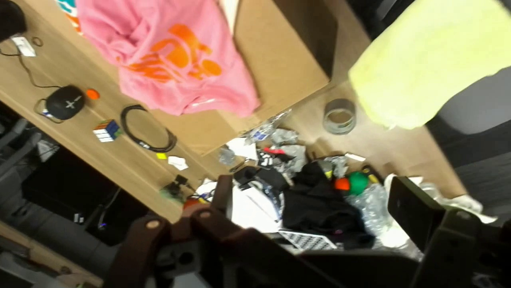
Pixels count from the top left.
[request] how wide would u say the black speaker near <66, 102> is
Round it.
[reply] 12 cm
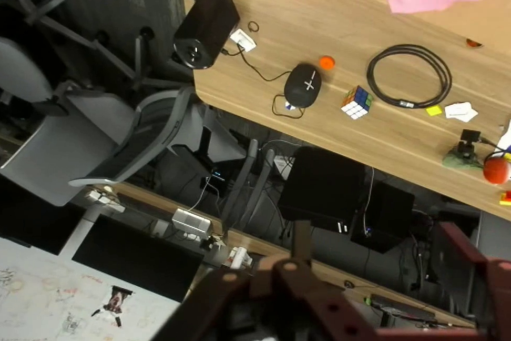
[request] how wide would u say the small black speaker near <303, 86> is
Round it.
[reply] 9 cm
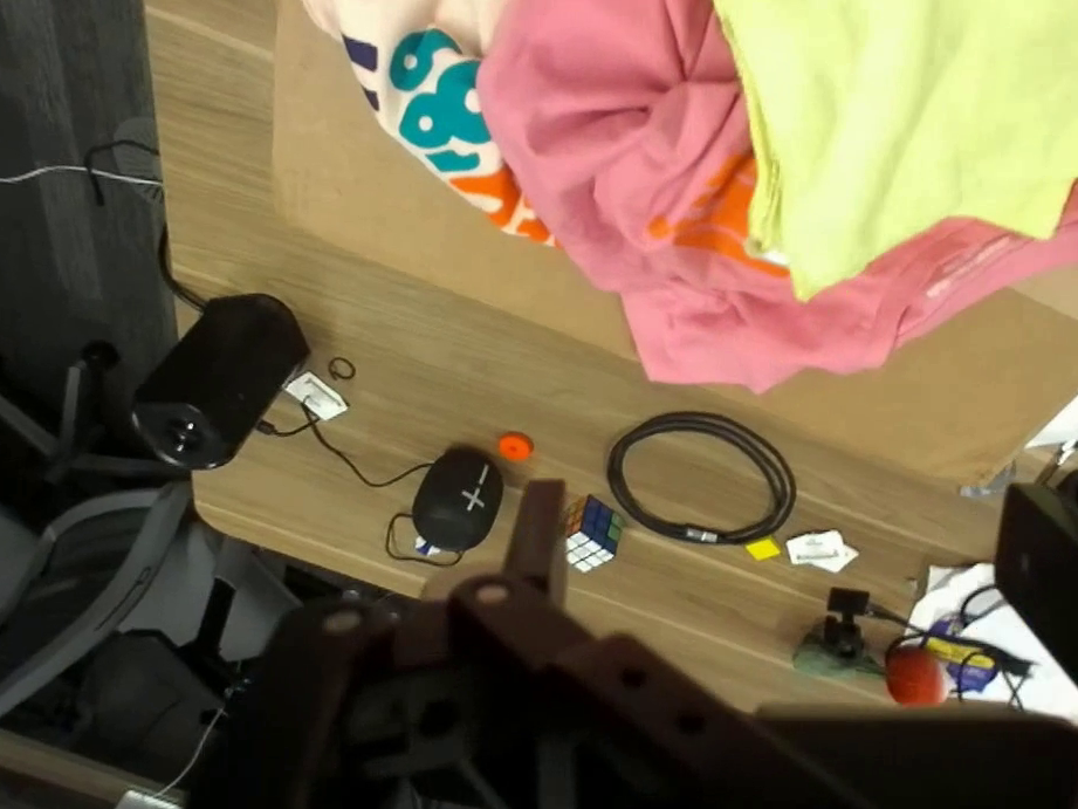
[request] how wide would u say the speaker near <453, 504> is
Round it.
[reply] 9 cm
